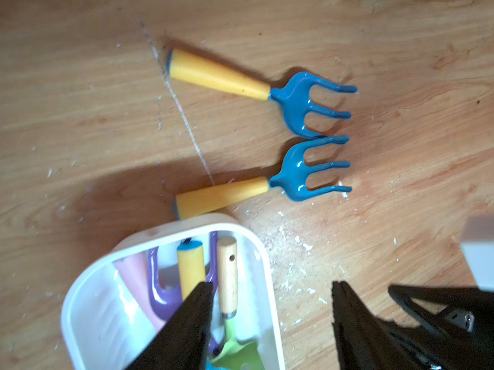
To point right at the white storage box @ [93, 309], I need to shift 6 inches to the left and 4 inches down.
The forward distance from the fingertips along the tool axis to the white storage box @ [93, 309] is 2 inches.
